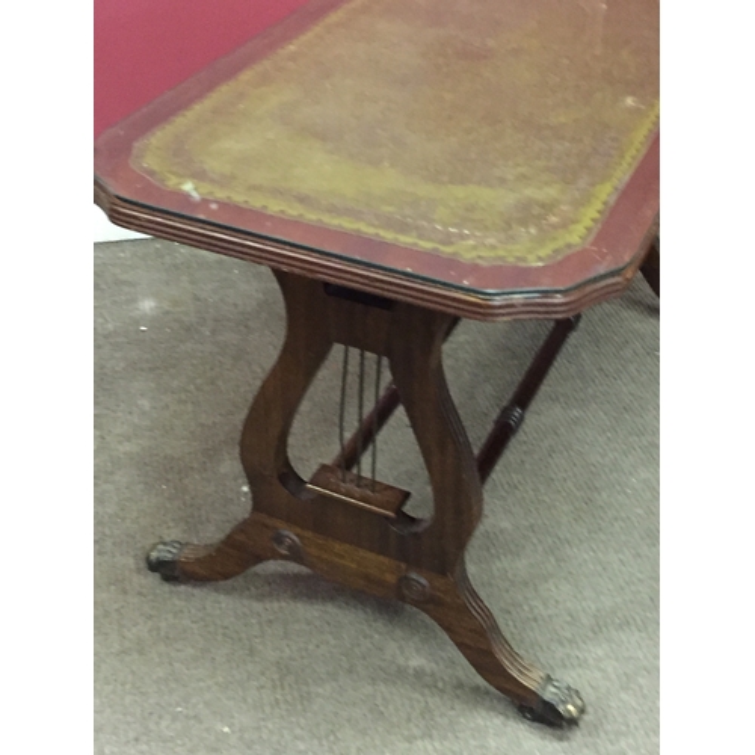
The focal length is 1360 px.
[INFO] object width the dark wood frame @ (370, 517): 0.47 meters
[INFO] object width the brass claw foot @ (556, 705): 0.05 meters
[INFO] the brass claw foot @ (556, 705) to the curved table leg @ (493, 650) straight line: 0.08 meters
